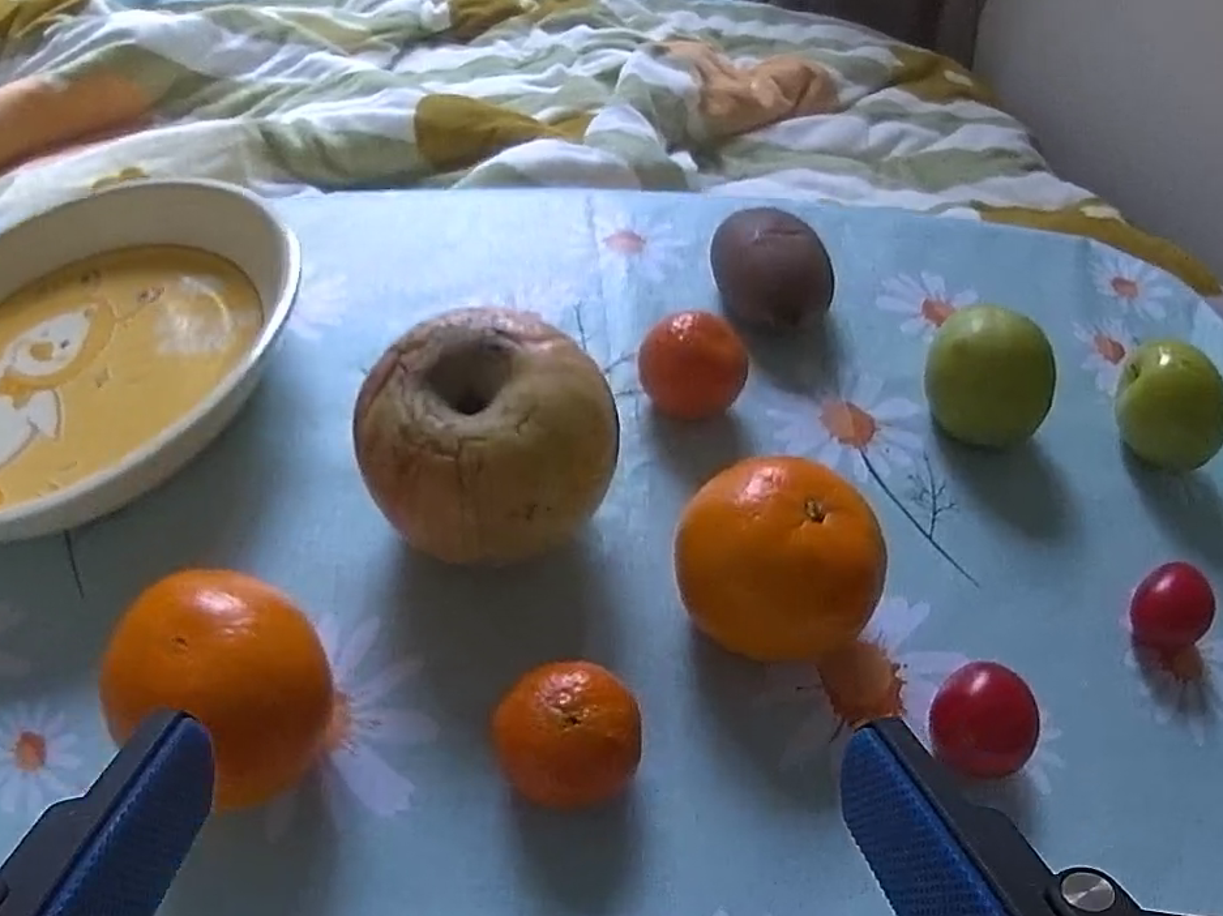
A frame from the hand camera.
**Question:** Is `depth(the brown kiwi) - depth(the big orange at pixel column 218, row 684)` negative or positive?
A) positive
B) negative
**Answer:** A)

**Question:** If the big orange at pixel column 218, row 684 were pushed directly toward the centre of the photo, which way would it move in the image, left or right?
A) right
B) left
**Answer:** A)

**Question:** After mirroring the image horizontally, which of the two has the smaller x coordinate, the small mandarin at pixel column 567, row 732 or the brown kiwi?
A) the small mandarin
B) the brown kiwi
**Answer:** B)

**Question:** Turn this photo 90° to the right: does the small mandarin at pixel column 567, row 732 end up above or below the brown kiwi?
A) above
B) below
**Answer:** A)

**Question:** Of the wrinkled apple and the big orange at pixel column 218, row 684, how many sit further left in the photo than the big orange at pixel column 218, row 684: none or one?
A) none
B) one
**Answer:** A)

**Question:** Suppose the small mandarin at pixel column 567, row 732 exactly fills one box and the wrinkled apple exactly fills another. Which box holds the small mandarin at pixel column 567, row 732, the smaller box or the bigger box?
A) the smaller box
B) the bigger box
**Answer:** A)

